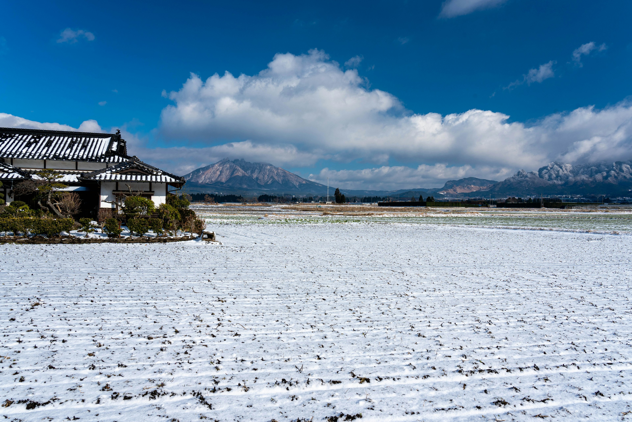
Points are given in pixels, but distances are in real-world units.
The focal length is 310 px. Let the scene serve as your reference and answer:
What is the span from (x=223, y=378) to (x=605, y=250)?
679 inches

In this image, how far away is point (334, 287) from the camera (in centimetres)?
724

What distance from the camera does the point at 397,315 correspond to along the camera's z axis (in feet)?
17.9

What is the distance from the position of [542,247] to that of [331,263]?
11188 millimetres

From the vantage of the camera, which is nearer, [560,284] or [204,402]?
[204,402]

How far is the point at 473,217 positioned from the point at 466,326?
45.2m

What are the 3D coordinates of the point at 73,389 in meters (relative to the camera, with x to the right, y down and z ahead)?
(-2.51, 1.86, 3.18)

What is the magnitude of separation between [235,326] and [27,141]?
2985cm

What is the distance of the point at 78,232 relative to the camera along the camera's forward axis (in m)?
16.3

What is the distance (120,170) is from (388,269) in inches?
770

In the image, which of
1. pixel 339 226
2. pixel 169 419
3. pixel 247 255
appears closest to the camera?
pixel 169 419

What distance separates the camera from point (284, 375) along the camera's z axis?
351cm

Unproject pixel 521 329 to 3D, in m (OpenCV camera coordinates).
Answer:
(3.30, 1.91, 4.93)

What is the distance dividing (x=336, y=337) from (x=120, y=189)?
20.9 metres

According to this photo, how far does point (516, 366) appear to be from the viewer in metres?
3.80

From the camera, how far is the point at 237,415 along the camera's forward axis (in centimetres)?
286

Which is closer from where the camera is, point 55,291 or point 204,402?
point 204,402

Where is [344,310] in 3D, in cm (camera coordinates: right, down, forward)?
(53, 185, 570)

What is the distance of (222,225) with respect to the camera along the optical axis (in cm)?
2619

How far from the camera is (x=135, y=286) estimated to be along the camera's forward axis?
6996 mm

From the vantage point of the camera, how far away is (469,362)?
3850mm

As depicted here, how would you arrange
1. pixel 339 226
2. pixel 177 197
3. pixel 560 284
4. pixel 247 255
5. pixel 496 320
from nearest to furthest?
pixel 496 320
pixel 560 284
pixel 247 255
pixel 177 197
pixel 339 226

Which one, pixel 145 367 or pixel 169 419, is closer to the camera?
pixel 169 419
